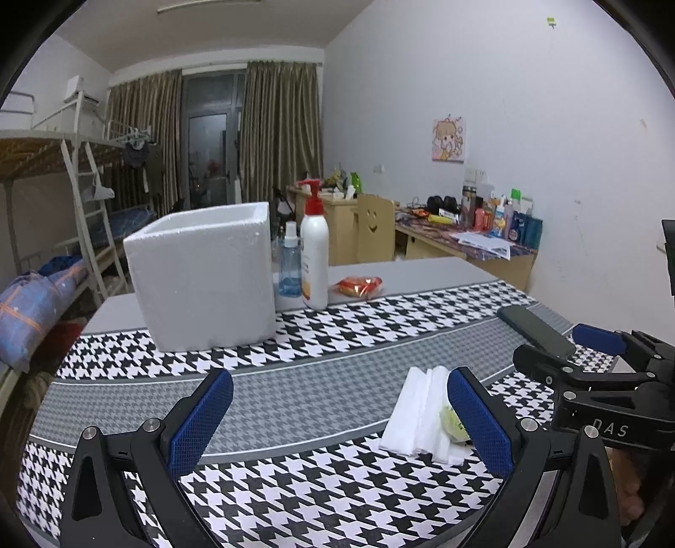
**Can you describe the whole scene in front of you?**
I'm looking across a table with a patterned cloth in what looks like a dorm room. On the table are a white box, a couple of bottles, a shiny red packet and some folded white tissues, with gripper jaws at the edge of my view. Behind it are a metal bunk bed on the left, curtains by a glass door, and cluttered desks along the right wall.

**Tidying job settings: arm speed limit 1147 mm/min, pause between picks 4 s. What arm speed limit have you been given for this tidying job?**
My arm speed limit is 1147 mm/min.

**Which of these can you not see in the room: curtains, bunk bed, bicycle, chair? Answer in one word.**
Bicycle

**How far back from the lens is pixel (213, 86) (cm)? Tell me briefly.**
It's roughly 254.6 cm from the lens.

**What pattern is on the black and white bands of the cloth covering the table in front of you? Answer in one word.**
Houndstooth

